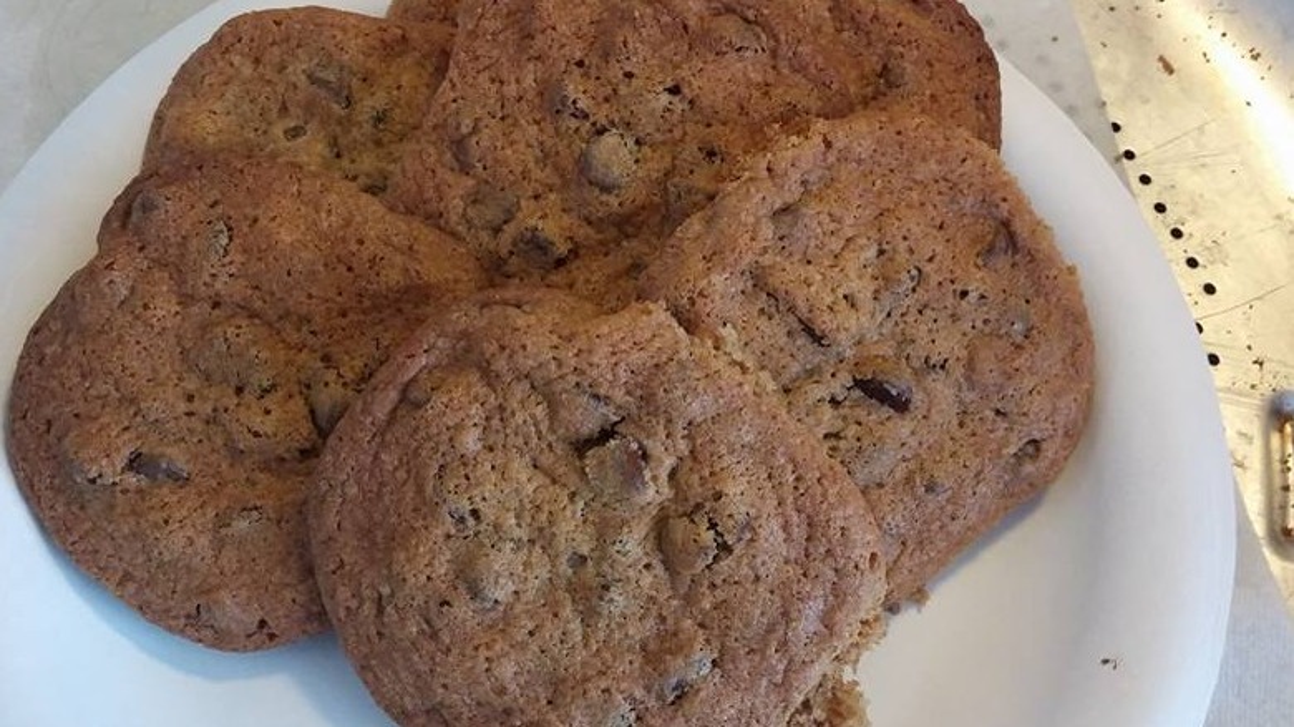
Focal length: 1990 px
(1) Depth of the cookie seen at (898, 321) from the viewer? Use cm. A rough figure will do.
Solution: Somewhere near 36 cm.
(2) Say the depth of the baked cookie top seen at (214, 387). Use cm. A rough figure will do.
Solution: Roughly 36 cm from the viewpoint.
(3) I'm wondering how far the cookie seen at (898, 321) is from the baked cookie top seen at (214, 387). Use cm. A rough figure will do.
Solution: I get 12 cm.
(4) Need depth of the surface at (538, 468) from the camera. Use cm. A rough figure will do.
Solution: It's about 33 cm away.
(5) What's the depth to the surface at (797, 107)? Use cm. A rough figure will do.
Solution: Roughly 37 cm from the viewpoint.
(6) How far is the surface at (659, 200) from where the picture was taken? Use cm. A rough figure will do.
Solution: It's roughly 37 cm from the lens.
